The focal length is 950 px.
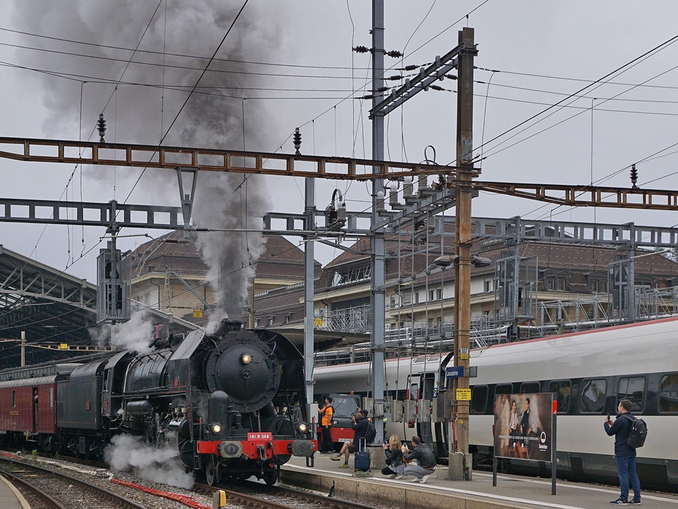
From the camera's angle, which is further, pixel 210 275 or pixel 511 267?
pixel 511 267

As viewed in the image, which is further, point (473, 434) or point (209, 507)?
point (473, 434)

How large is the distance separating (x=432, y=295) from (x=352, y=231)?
2904 centimetres

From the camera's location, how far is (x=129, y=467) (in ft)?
77.3

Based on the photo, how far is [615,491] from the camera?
1562cm

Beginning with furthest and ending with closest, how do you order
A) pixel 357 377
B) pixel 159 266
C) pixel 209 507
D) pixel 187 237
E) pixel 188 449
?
pixel 159 266, pixel 357 377, pixel 187 237, pixel 188 449, pixel 209 507

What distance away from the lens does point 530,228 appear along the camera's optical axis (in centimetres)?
2759

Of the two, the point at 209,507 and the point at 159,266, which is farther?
the point at 159,266

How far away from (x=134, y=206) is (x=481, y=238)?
8.70 m

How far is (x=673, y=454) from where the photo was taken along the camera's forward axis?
48.4ft

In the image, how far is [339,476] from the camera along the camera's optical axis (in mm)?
18299

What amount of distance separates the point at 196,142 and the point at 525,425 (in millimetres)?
10039

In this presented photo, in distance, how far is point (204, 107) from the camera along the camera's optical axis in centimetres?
2269

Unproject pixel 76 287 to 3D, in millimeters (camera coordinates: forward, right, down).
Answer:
(46235, -12952, 1619)

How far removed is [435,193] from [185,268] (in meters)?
25.8

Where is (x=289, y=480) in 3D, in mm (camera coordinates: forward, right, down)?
(20615, -1093, 4942)

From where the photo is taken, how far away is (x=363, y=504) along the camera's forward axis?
1589 centimetres

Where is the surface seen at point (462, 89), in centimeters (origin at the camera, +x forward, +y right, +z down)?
(1795, 232, -308)

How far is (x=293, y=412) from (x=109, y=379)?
694 cm

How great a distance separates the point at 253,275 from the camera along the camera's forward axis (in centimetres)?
2625

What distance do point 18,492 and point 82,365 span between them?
11.2 meters

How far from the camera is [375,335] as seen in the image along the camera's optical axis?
2104 cm

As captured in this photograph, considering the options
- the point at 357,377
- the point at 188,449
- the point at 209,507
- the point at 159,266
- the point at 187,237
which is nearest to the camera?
the point at 209,507
